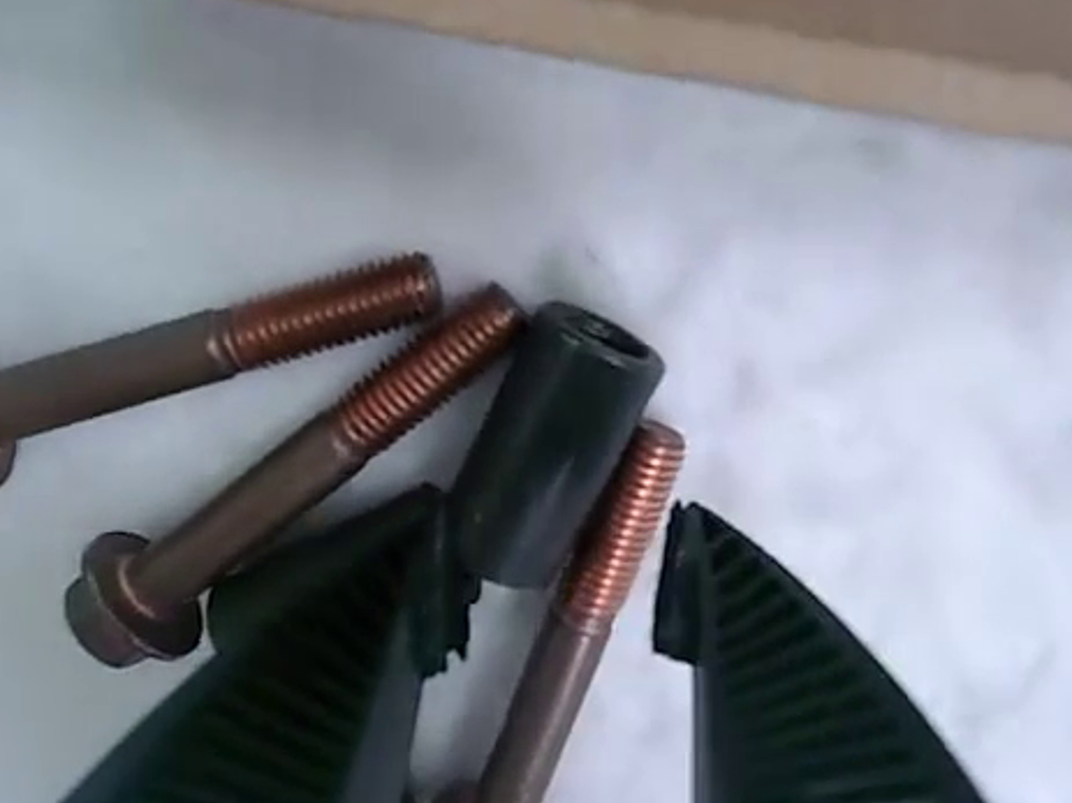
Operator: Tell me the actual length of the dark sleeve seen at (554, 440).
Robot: 3.7 centimetres.
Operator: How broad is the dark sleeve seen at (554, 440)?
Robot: 1.8 centimetres.
